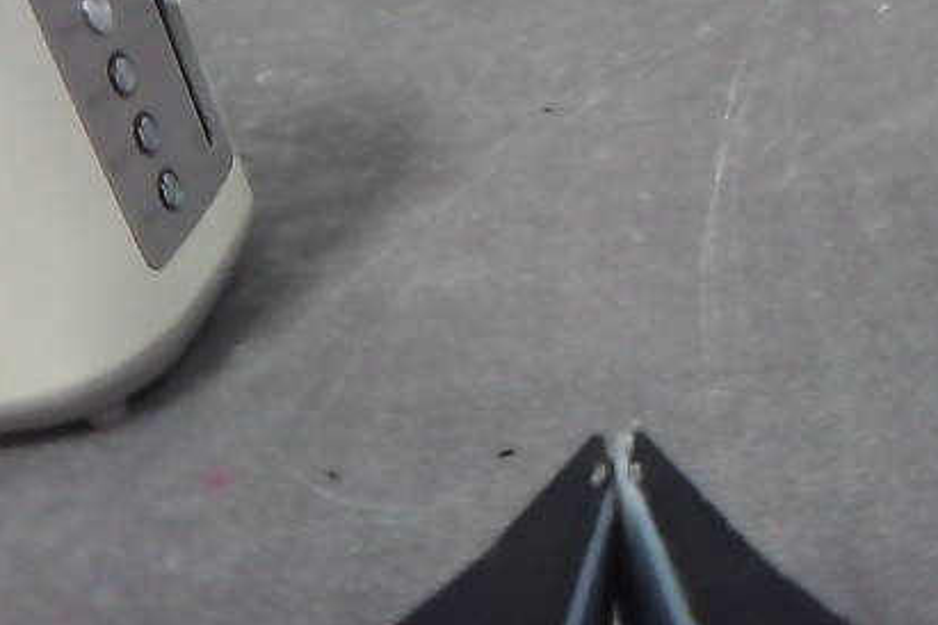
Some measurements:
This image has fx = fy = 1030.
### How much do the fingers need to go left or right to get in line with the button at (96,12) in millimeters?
left: 159 millimeters

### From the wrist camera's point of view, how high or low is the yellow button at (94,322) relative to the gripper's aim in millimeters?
can't see any yellow button

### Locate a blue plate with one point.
no blue plate in view

